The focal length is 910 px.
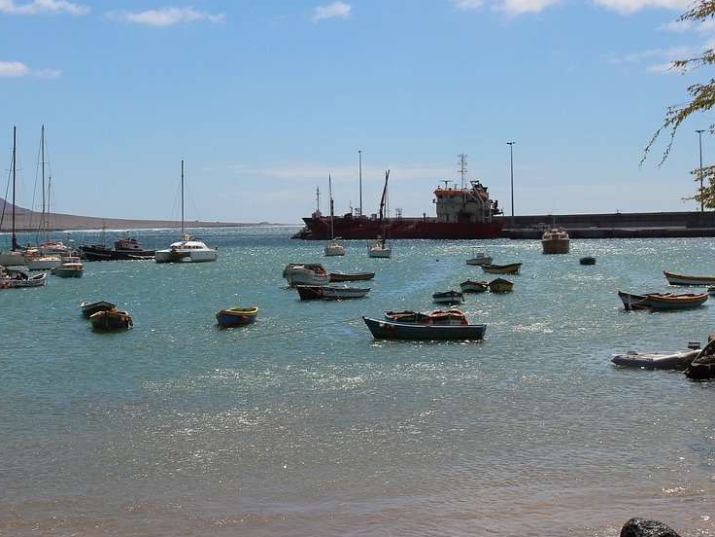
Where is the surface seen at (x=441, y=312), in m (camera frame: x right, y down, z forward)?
(3.40, 1.78, 36.96)

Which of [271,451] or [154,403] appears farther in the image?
[154,403]

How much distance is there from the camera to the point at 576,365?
29.3 m

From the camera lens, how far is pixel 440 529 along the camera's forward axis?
530 inches

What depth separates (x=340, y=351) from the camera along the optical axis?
112 feet

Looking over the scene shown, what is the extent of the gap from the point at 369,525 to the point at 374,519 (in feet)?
1.03

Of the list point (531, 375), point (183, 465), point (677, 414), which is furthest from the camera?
point (531, 375)

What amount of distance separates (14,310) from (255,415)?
37616mm

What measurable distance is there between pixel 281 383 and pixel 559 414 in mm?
8962

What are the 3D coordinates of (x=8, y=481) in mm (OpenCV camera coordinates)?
(-6421, 3893, 16855)

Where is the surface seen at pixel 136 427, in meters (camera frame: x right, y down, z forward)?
(-5.17, 3.70, 21.39)

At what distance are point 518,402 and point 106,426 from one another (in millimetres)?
10154

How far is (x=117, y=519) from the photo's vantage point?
14.5 m

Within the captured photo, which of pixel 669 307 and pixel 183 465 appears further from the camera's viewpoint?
pixel 669 307

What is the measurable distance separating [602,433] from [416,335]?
17305mm

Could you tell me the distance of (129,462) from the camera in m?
18.0

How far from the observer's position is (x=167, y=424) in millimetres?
21646

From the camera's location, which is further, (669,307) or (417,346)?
(669,307)

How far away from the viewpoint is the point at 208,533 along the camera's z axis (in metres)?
13.7

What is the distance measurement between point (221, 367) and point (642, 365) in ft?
44.6

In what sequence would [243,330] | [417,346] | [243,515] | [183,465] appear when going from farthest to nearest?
[243,330], [417,346], [183,465], [243,515]

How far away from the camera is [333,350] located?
34.3m

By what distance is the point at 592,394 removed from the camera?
78.8ft
